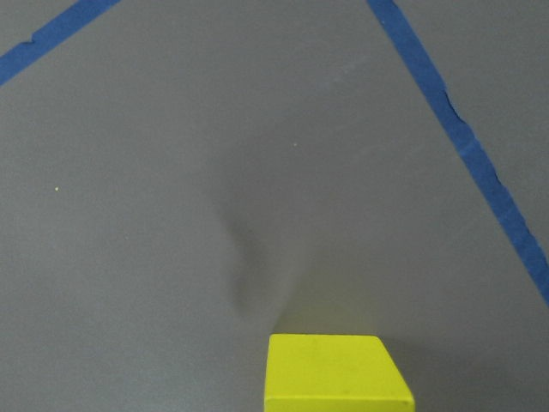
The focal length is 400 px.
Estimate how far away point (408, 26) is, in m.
0.169
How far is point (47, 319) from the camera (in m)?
0.185
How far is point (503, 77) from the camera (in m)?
0.170
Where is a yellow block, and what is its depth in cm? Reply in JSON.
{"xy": [317, 372], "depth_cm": 14.7}
